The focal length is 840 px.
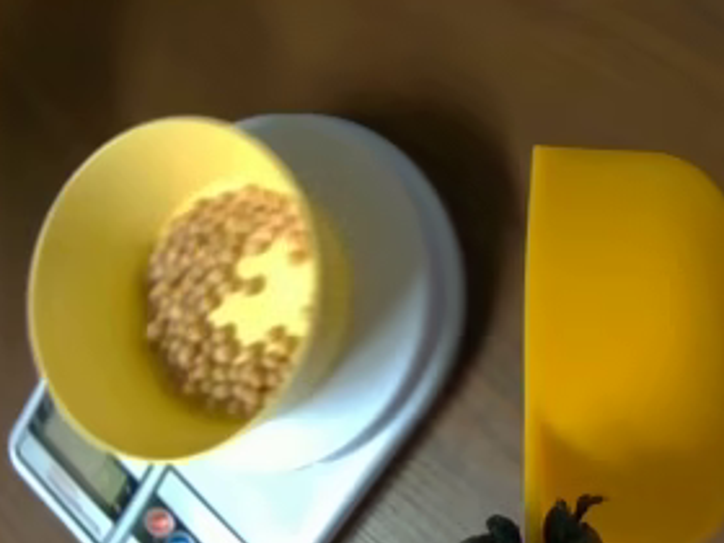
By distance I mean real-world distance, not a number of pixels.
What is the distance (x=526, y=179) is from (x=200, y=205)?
5.06 inches

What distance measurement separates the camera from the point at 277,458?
13.03 inches

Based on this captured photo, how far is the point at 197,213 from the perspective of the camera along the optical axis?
0.344 m

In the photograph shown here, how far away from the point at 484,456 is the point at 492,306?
0.060 m

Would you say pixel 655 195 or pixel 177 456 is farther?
pixel 177 456

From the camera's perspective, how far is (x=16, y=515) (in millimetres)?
428

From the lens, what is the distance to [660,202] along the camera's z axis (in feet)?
0.389

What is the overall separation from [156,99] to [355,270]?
16.2 cm

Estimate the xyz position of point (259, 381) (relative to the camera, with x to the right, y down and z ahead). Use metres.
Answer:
(-0.036, 0.041, 0.323)

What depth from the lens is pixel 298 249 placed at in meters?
0.324

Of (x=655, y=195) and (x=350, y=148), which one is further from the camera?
(x=350, y=148)

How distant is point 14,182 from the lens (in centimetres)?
45.6

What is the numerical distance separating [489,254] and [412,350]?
57 mm

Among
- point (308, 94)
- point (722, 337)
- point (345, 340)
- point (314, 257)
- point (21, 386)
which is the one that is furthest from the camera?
point (21, 386)

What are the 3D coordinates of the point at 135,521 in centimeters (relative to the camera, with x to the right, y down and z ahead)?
(-9.4, 10.7, 37.6)

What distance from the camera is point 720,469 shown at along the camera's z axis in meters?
0.108

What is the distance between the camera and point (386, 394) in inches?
12.27

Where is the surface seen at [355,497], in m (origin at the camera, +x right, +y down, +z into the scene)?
(-0.001, 0.088, 0.330)

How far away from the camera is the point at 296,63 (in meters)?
0.392

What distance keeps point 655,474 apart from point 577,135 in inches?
9.49

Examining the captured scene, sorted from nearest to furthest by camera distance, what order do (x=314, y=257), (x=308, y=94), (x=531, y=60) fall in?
(x=314, y=257) → (x=531, y=60) → (x=308, y=94)

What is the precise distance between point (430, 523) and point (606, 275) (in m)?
0.244

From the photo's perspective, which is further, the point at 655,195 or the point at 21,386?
the point at 21,386
